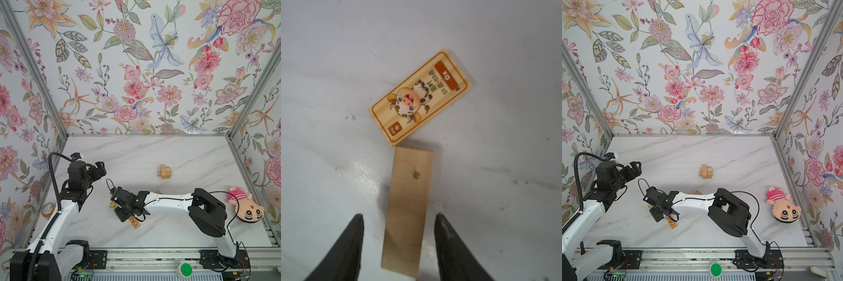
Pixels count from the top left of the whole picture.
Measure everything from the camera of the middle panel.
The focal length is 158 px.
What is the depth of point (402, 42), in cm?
11.3
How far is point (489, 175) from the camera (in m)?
0.104
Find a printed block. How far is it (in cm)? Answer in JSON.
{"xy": [419, 97], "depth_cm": 9.7}
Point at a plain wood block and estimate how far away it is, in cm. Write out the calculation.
Location: (407, 184)
Edge pixels: (387, 209), (426, 214)
Size in pixels = √((426 - 387)² + (214 - 209)²) = 39 px
True size ≈ 2.4 cm
Distance from the camera = focal length · true size / size in pixels = 158 · 2.4 / 39 = 9.7 cm
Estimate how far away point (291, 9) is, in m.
0.128
